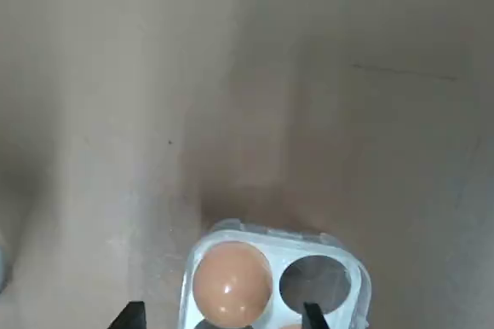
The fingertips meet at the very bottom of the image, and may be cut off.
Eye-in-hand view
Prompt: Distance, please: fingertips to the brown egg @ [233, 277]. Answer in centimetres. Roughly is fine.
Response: approximately 2 centimetres

